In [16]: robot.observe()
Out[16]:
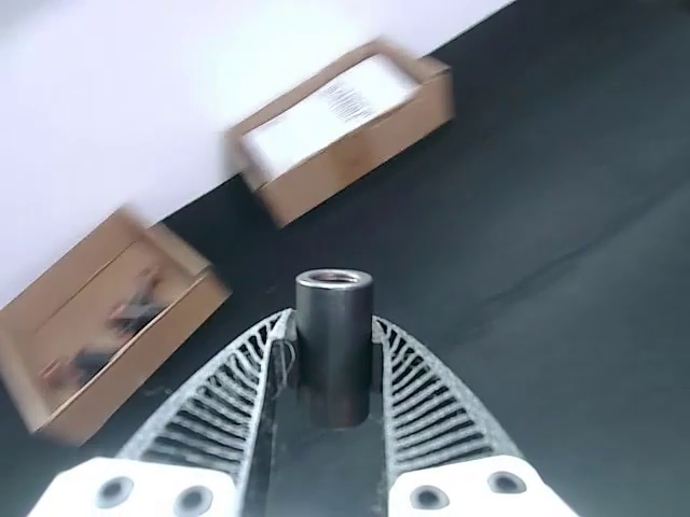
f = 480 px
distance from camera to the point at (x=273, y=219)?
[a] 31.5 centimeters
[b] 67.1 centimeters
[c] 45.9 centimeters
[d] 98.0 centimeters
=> c
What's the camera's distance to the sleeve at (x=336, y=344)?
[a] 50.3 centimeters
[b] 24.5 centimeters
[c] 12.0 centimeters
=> c
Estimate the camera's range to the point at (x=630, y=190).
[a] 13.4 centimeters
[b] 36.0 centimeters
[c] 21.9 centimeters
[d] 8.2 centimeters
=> b
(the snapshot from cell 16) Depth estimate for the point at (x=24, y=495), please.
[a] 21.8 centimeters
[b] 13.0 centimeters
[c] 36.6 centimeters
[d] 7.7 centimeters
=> c
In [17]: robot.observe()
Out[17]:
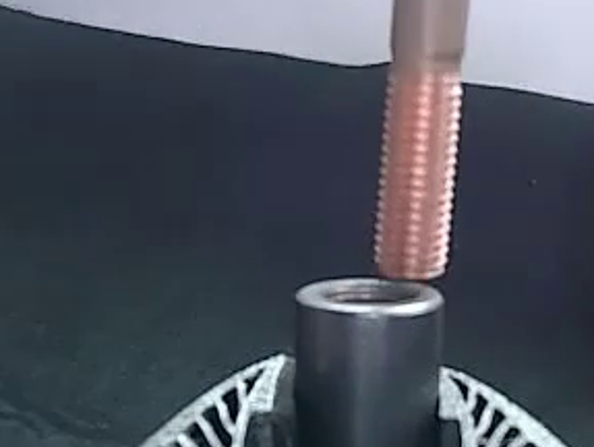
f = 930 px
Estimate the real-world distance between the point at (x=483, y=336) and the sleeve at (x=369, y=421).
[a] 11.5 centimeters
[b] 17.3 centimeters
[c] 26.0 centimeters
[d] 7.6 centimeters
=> c
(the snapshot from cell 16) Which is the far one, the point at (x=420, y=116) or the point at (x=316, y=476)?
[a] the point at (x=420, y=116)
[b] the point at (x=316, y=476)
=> a
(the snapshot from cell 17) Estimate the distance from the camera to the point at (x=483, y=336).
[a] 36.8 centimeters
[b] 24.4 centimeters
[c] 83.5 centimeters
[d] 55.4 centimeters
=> a
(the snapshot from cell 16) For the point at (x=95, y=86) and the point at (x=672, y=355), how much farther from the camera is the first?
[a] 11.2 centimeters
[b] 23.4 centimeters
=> a
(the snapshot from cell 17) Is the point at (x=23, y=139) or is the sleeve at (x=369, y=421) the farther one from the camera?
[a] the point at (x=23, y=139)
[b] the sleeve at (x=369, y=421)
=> a
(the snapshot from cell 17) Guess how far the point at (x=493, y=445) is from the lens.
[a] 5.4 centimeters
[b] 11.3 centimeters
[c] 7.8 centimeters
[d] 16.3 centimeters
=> b
